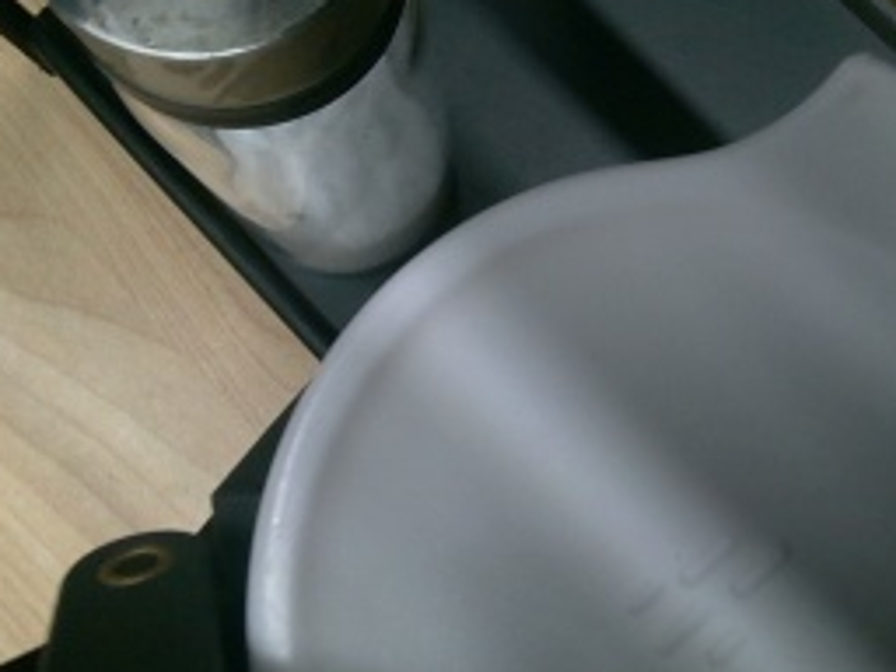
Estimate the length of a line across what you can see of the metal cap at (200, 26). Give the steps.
Actual size ≈ 5.7 cm
Edges: (71, 26), (393, 26)
Size in the image = 393 - 71 = 322 px
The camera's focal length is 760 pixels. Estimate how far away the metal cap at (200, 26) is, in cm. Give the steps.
Distance from the camera = focal length * actual size / size in the image = 760 * 5.7 / 322 = 13.5 cm
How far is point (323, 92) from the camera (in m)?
0.153
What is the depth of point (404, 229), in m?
0.241
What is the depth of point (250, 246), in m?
0.258
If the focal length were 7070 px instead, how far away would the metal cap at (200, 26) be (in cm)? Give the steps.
Distance from the camera = focal length * actual size / size in the image = 7070 * 5.7 / 322 = 125.2 cm
